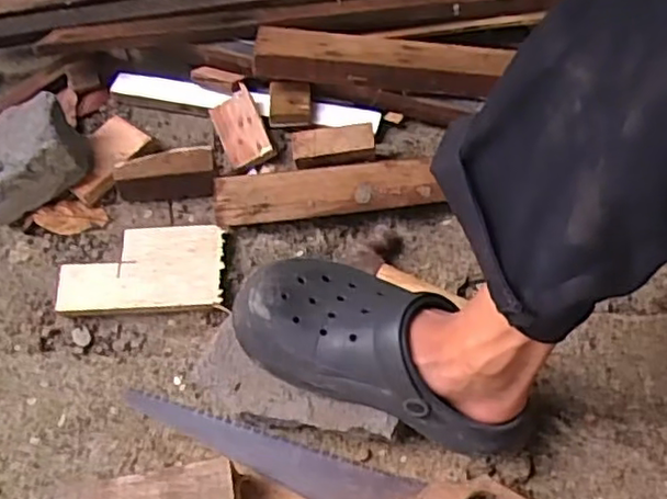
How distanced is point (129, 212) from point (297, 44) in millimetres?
279

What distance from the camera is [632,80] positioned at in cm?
35.6

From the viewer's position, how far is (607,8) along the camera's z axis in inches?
14.27

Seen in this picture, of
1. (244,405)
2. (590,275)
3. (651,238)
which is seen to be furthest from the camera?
(244,405)

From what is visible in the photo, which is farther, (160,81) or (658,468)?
(160,81)

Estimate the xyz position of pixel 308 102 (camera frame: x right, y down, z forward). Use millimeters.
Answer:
(-30, -179, 866)

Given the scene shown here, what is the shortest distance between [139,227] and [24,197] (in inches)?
5.14

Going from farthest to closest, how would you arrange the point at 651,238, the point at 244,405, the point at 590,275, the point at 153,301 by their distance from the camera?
the point at 153,301
the point at 244,405
the point at 590,275
the point at 651,238

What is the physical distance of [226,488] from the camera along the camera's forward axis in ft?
2.040

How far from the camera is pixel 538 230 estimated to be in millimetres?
458

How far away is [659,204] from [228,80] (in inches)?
25.03

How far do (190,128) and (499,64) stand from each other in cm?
39.0

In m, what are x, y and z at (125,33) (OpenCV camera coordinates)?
(-0.254, -0.264, 0.877)

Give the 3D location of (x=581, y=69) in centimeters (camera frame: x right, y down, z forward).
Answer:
(13.8, -10.0, 39.0)

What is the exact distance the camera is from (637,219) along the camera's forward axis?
1.267ft

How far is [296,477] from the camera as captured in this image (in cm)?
67.3

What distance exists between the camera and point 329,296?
0.618m

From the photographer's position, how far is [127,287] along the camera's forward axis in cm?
78.2

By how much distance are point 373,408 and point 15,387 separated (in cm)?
38.0

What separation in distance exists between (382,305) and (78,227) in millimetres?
412

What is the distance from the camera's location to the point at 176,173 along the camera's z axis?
81.8 cm

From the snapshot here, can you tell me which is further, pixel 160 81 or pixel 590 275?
pixel 160 81

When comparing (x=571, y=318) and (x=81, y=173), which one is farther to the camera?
(x=81, y=173)
